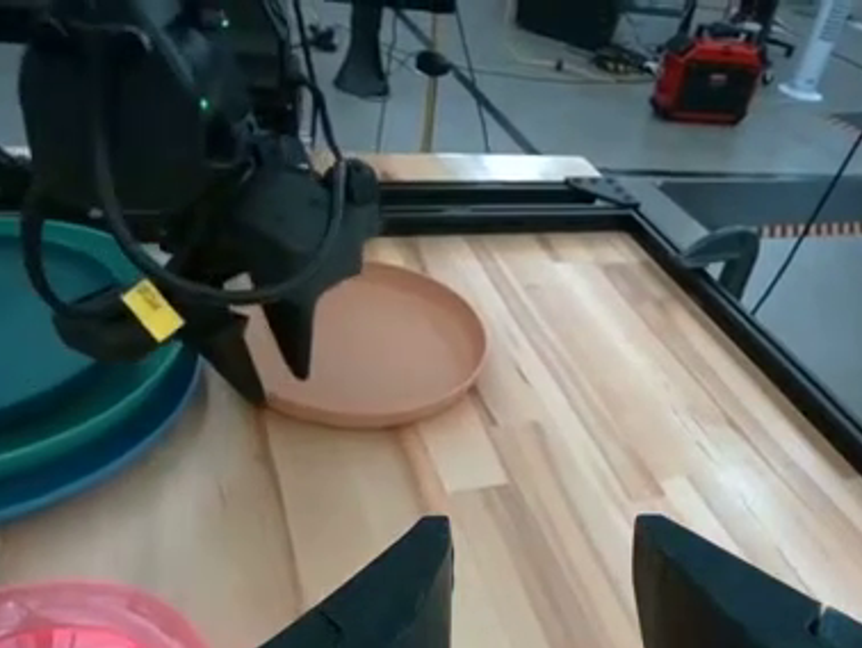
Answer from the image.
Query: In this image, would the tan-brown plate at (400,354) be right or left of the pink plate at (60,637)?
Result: right
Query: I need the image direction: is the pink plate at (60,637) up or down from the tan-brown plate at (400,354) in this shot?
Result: down
